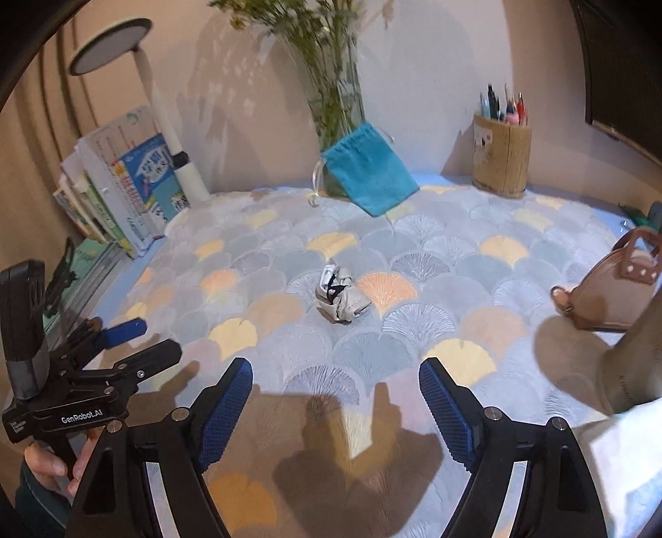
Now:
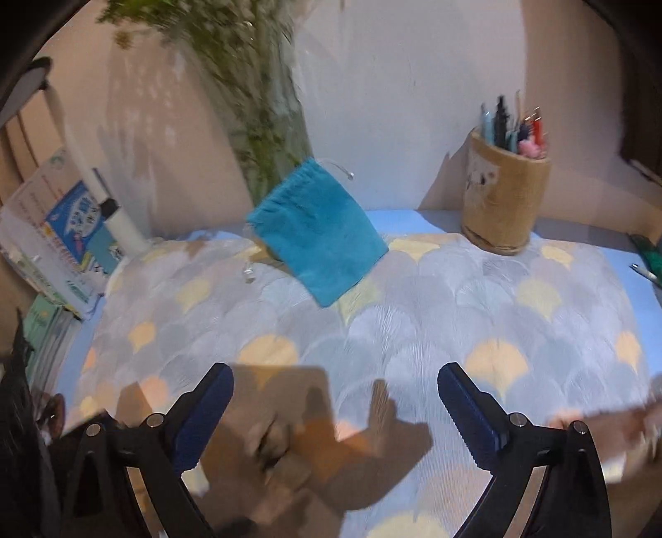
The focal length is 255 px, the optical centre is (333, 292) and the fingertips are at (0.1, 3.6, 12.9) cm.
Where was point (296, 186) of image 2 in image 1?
[357, 137]
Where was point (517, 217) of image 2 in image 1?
[509, 167]
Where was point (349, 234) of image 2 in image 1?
[392, 175]
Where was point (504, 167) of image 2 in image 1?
[495, 130]
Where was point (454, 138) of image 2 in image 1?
[463, 120]
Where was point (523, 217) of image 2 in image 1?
[514, 167]
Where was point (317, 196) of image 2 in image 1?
[371, 146]
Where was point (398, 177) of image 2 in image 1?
[425, 148]
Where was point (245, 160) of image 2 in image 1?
[317, 121]
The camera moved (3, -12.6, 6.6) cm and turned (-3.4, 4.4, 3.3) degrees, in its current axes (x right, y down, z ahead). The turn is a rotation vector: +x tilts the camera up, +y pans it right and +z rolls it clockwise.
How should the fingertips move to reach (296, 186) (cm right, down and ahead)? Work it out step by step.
Same point in image 1: (357, 137)
Lens distortion: too large to triangulate
Depth ~ 21.0 cm
Right of the camera ~ -3.3 cm
Down from the camera ~ -9.4 cm
Offset = (right, down, depth) - fingertips = (-3.3, -9.4, 21.0) - (0.1, 3.6, 12.9) = (-3.4, -13.0, 8.1) cm
If I closed now, would that point be between the fingertips? no
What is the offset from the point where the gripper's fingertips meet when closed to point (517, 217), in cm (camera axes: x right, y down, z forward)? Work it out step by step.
Same point in image 1: (509, 167)
Lens distortion: too large to triangulate
Depth ~ 19.6 cm
Right of the camera ~ 18.2 cm
Down from the camera ~ -7.5 cm
Offset = (right, down, depth) - fingertips = (18.2, -7.5, 19.6) - (0.1, 3.6, 12.9) = (18.1, -11.1, 6.7) cm
If I closed now, would that point be between the fingertips? no
